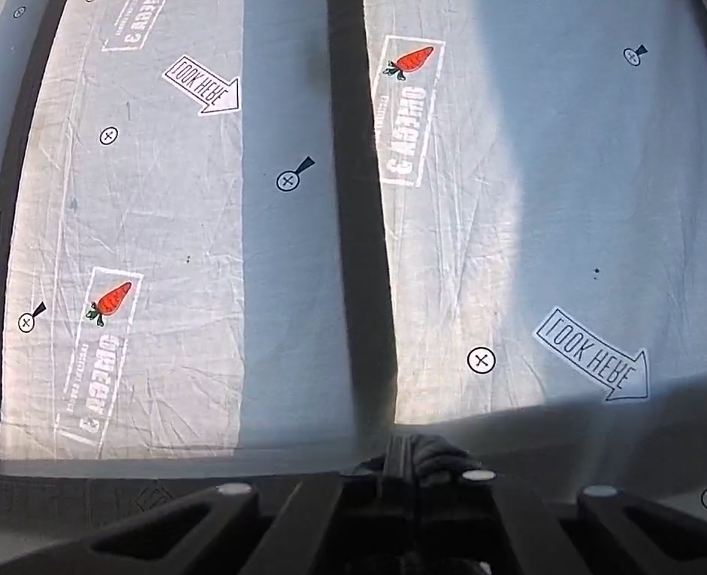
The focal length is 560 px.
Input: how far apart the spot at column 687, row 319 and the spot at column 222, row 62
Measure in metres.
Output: roughly 0.686 metres
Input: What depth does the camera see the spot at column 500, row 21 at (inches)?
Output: roughly 27.1 inches
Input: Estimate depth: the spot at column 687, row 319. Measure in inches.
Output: roughly 21.5 inches
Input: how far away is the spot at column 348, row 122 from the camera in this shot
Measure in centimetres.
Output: roughly 66.9 centimetres
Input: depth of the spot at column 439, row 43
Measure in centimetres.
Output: roughly 68.6 centimetres
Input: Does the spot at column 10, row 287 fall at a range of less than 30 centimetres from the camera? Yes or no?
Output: no
